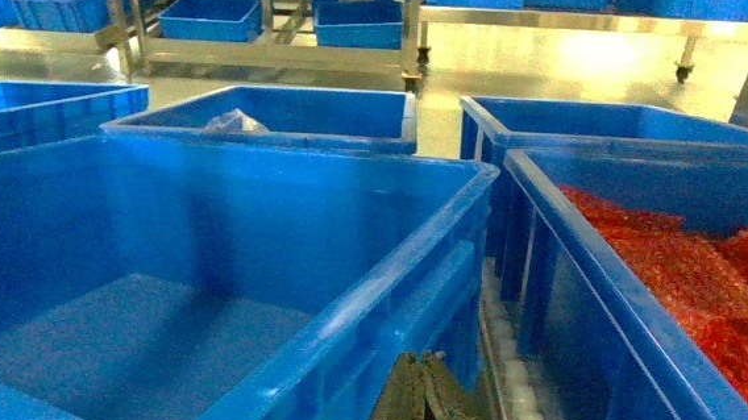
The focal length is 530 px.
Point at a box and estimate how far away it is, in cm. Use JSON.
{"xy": [302, 119], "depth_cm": 101.4}
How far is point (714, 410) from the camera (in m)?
0.17
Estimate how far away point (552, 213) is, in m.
0.35
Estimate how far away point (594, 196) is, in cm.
52.4
